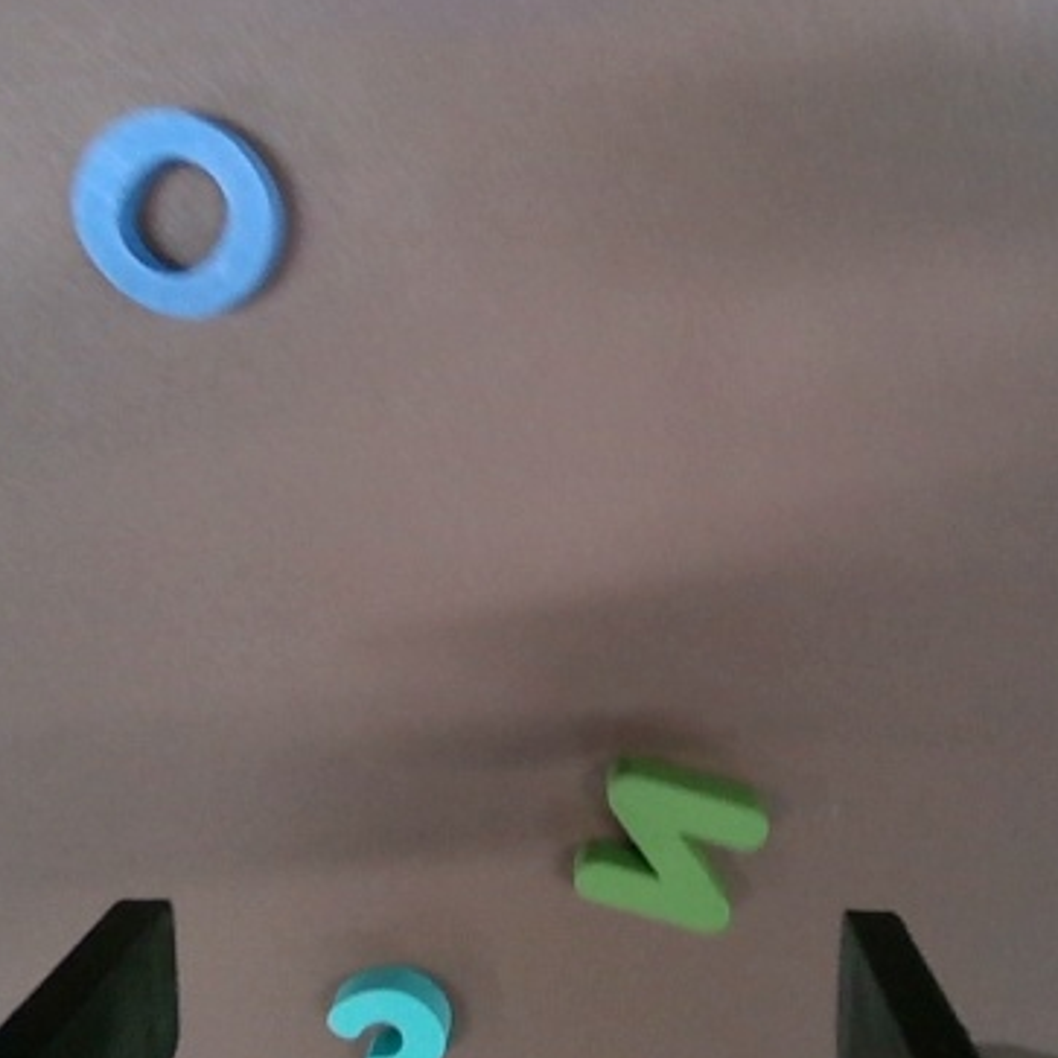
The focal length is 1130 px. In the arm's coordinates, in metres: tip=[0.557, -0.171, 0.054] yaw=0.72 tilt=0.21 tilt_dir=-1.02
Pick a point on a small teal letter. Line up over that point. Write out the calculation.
Small teal letter: at (392, 1024)
Going straight down, the gripper lands at: (537, 770)
Gap right in the image ~ -0.031 m
Gap up in the image ~ -0.055 m
Image right, in the arm's axes = (cos(yaw), sin(yaw)) = (cos(0.72), sin(0.72)) = (0.752, 0.659)
Image up, in the arm's axes = (-sin(yaw), cos(yaw)) = (-0.659, 0.752)
Move = gap right * image right + gap up * image up = -0.031 * (0.752, 0.659) + (-0.055) * (-0.659, 0.752) = (0.013, -0.062) m
New position = tip + move = (0.557, -0.171) + (0.013, -0.062) = (0.570, -0.233) m
Distance to move = sqrt(0.013**2 + (-0.062)**2) = 0.063 m
Lined up before moving (within 0.02 m)? 0.063 >= 0.02, so no
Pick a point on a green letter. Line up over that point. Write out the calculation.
Green letter: at (668, 843)
Going straight down, the gripper lands at: (537, 770)
Gap right in the image ~ 0.026 m
Gap up in the image ~ -0.012 m
Image right, in the arm's axes = (cos(yaw), sin(yaw)) = (cos(0.72), sin(0.72)) = (0.752, 0.659)
Image up, in the arm's axes = (-sin(yaw), cos(yaw)) = (-0.659, 0.752)
Move = gap right * image right + gap up * image up = 0.026 * (0.752, 0.659) + (-0.012) * (-0.659, 0.752) = (0.027, 0.008) m
New position = tip + move = (0.557, -0.171) + (0.027, 0.008) = (0.584, -0.163) m
Distance to move = sqrt(0.027**2 + 0.008**2) = 0.028 m
Lined up before moving (within 0.02 m)? 0.028 >= 0.02, so no
